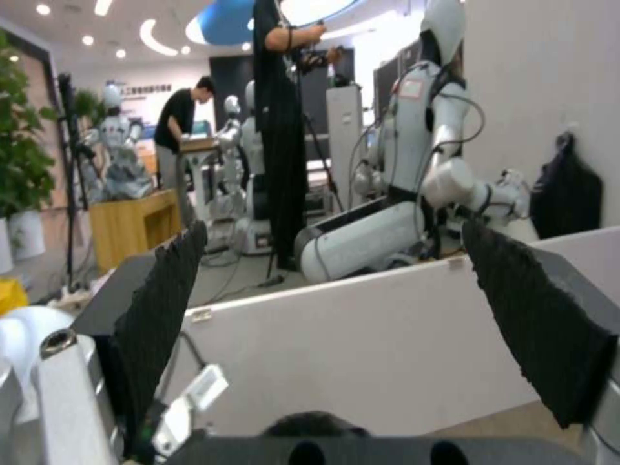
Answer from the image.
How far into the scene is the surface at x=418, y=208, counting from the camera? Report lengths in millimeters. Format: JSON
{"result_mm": 1259}
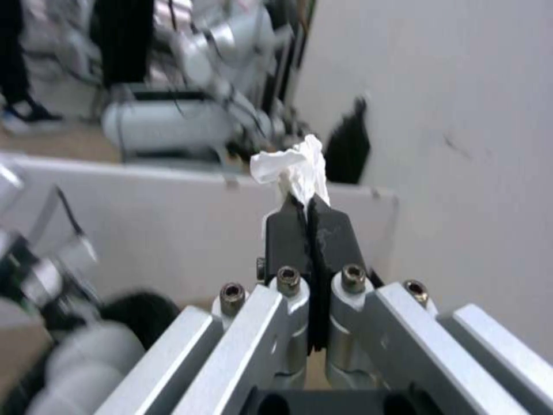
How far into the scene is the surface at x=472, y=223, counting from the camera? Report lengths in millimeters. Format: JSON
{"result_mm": 1103}
